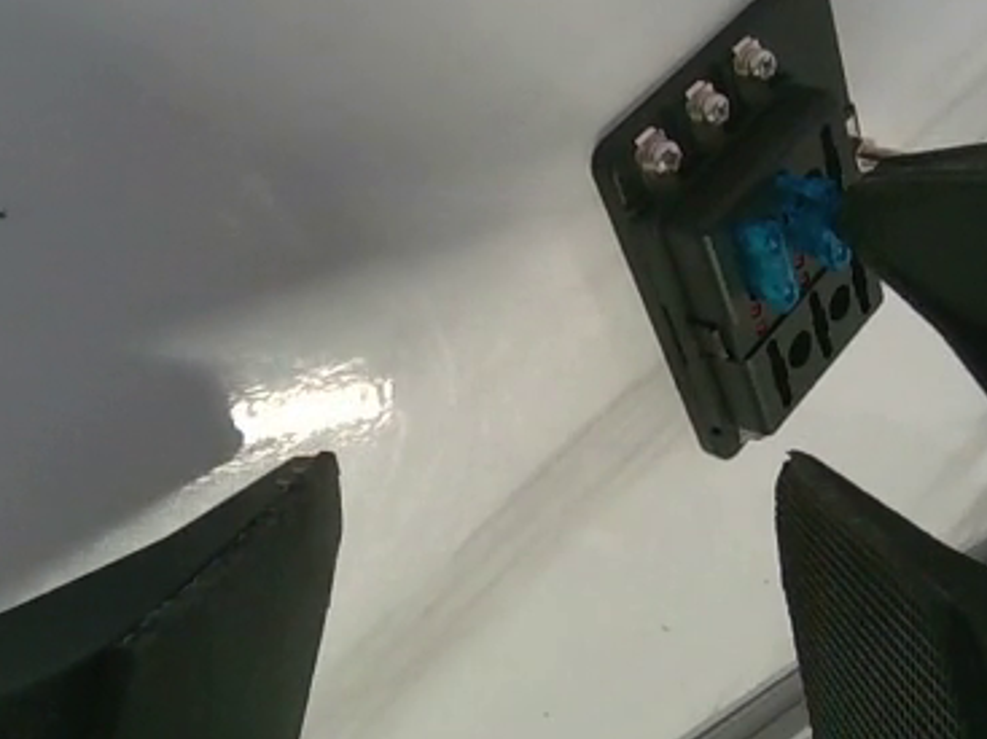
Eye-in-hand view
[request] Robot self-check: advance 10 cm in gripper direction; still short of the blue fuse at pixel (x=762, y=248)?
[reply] No.
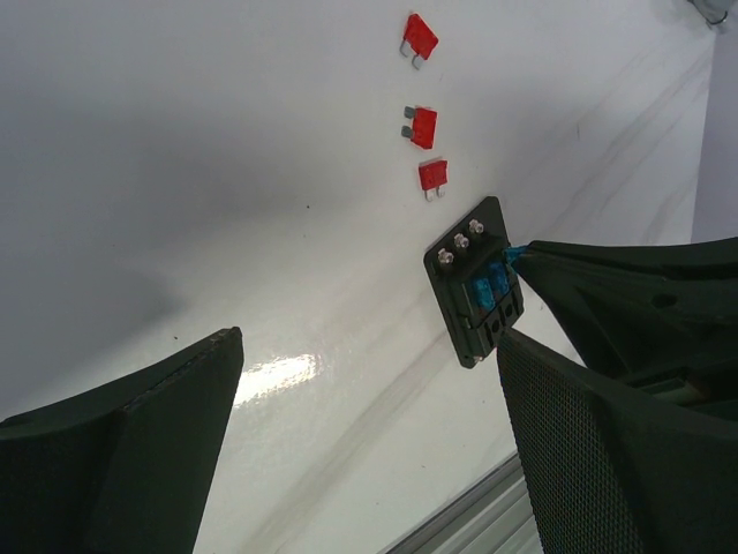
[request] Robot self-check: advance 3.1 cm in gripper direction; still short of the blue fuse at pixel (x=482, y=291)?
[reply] Yes.
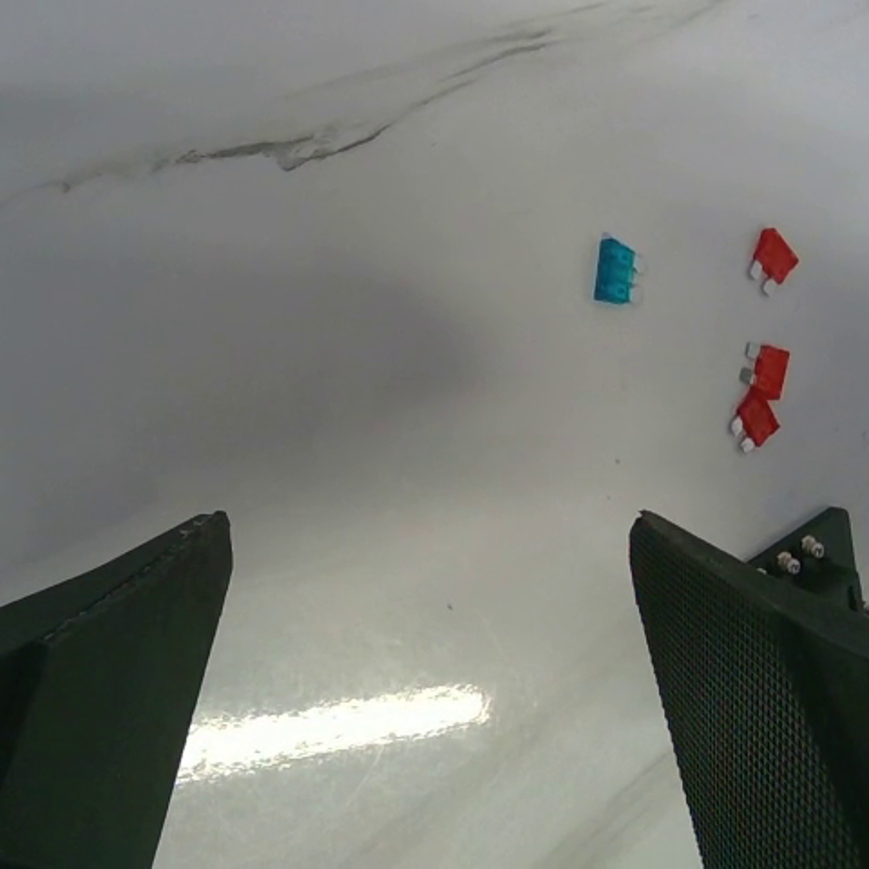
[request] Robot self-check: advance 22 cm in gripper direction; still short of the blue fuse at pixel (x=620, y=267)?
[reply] No.
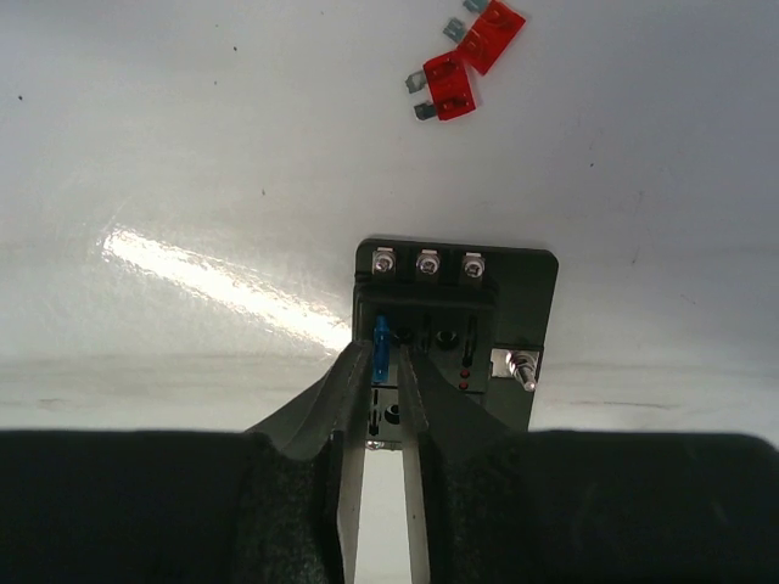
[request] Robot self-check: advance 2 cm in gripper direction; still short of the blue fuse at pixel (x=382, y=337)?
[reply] No.
